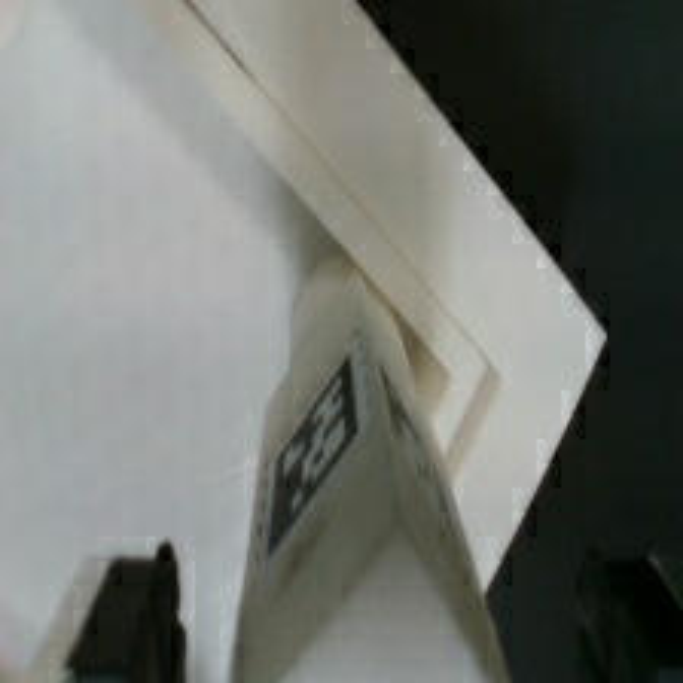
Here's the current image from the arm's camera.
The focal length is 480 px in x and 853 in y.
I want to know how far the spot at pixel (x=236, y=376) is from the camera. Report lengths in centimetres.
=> The spot at pixel (x=236, y=376) has a depth from the camera of 14.4 centimetres.
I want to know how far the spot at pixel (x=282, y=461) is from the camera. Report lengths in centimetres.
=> The spot at pixel (x=282, y=461) has a depth from the camera of 9.2 centimetres.
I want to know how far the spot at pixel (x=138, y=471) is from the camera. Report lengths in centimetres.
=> The spot at pixel (x=138, y=471) has a depth from the camera of 14.8 centimetres.
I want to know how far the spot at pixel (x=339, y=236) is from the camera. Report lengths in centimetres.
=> The spot at pixel (x=339, y=236) has a depth from the camera of 11.1 centimetres.
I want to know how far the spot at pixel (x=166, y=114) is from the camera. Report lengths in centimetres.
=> The spot at pixel (x=166, y=114) has a depth from the camera of 12.8 centimetres.
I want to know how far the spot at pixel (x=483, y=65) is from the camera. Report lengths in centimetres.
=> The spot at pixel (x=483, y=65) has a depth from the camera of 13.3 centimetres.
